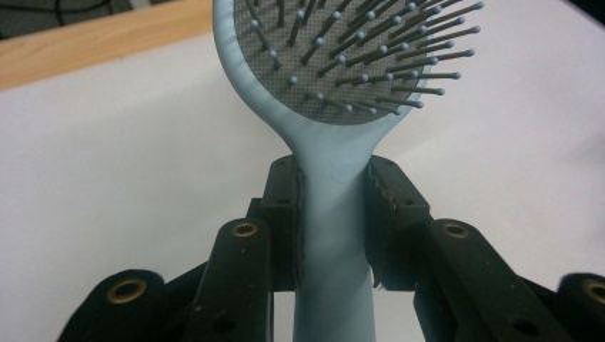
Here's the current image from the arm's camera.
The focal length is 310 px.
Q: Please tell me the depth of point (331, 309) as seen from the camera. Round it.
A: Approximately 9 cm.
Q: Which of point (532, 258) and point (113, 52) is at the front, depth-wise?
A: Point (532, 258), by the look of it.
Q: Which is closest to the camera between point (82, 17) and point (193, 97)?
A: point (193, 97)
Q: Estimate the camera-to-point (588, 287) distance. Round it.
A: About 6 cm from the camera.
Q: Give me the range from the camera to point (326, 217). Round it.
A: 9 cm, roughly.
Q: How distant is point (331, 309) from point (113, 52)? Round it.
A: It comes to 38 cm.
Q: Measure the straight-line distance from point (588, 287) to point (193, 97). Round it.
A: About 30 cm, straight-line.
